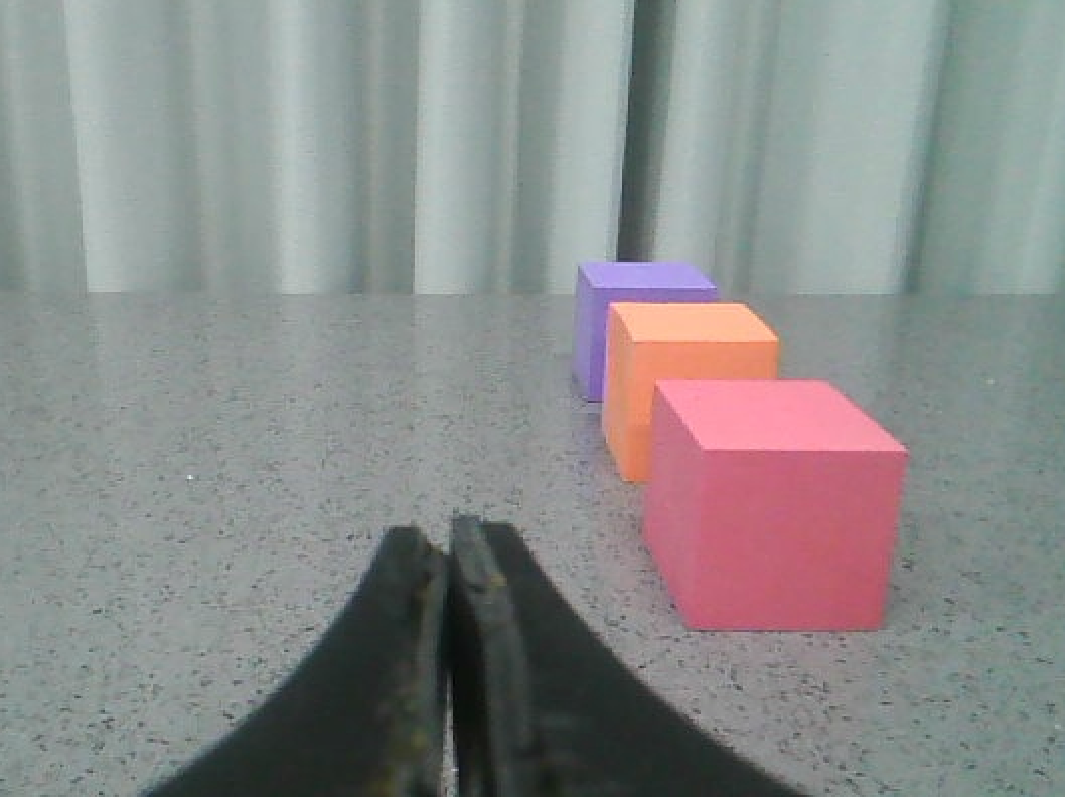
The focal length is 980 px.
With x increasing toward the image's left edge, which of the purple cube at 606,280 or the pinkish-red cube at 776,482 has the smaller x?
the pinkish-red cube

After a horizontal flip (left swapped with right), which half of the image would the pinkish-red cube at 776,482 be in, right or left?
left

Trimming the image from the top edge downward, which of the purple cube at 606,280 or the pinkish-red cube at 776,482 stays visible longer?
the pinkish-red cube

